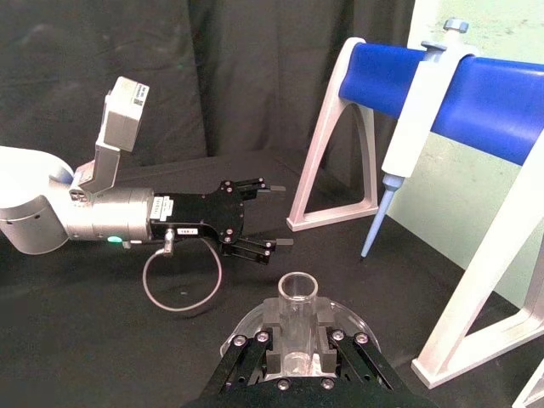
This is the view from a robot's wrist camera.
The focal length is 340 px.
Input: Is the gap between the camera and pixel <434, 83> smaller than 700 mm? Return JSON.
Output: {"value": true}
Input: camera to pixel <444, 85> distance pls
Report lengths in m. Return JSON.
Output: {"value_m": 0.285}
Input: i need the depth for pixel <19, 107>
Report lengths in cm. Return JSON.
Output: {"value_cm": 61.7}
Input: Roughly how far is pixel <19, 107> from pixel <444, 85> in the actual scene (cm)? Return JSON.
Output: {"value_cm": 70.5}
